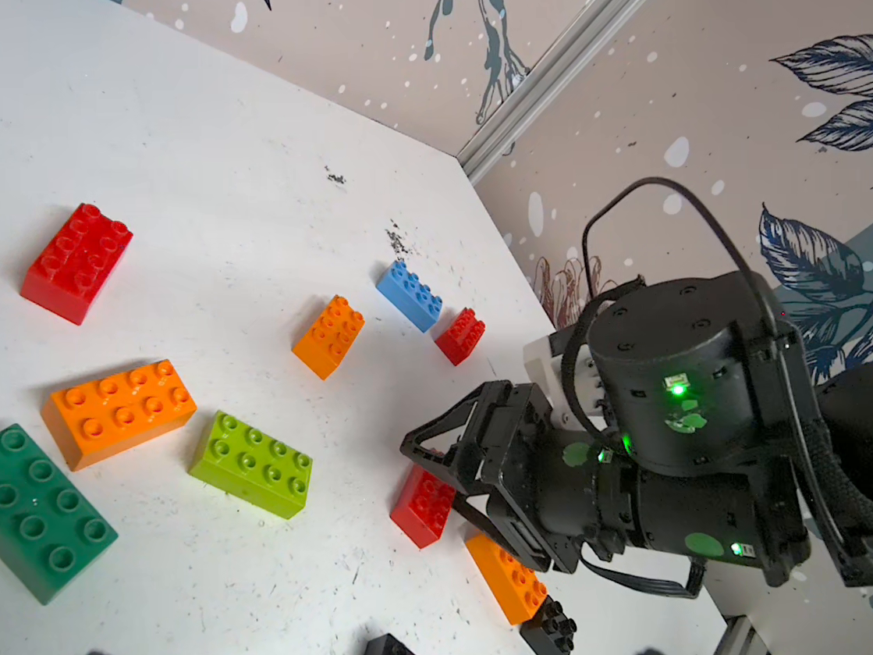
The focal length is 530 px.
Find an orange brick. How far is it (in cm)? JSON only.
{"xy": [110, 414], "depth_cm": 25.2}
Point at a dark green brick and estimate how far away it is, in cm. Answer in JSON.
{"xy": [1, 482], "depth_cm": 21.0}
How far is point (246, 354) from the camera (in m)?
0.35
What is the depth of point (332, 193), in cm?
53.8
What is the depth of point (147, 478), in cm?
26.8
